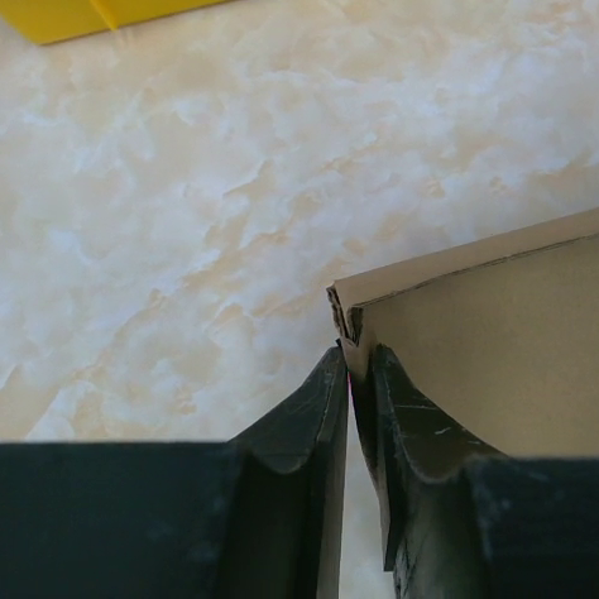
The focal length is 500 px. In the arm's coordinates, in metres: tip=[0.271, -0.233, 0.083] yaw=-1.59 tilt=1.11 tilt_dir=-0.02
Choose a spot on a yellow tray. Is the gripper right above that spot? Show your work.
Yellow tray: at (46, 17)
Spot straight below the gripper: (360, 359)
Offset right in the image ≈ -0.151 m
Offset up in the image ≈ 0.167 m
Image right, in the arm's axes = (cos(yaw), sin(yaw)) = (cos(-1.59), sin(-1.59)) = (-0.019, -1.000)
Image up, in the arm's axes = (-sin(yaw), cos(yaw)) = (1.000, -0.019)
Move = offset right × image right + offset up × image up = -0.151 × (-0.019, -1.000) + 0.167 × (1.000, -0.019) = (0.170, 0.148) m
New position = tip + move = (0.271, -0.233) + (0.170, 0.148) = (0.441, -0.085) m
Length of the move = √(0.170² + 0.148²) = 0.225 m
Lined up (within 0.02 m)? 0.225 ≥ 0.02, so no
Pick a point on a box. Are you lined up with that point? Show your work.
Box: at (592, 332)
Spot straight below the gripper: (360, 359)
Offset right in the image ≈ 0.088 m
Offset up in the image ≈ 0.014 m
Image right, in the arm's axes = (cos(yaw), sin(yaw)) = (cos(-1.59), sin(-1.59)) = (-0.019, -1.000)
Image up, in the arm's axes = (-sin(yaw), cos(yaw)) = (1.000, -0.019)
Move = offset right × image right + offset up × image up = 0.088 × (-0.019, -1.000) + 0.014 × (1.000, -0.019) = (0.012, -0.088) m
New position = tip + move = (0.271, -0.233) + (0.012, -0.088) = (0.283, -0.321) m
Length of the move = √(0.012² + (-0.088)²) = 0.089 m
Lined up (within 0.02 m)? 0.089 ≥ 0.02, so no
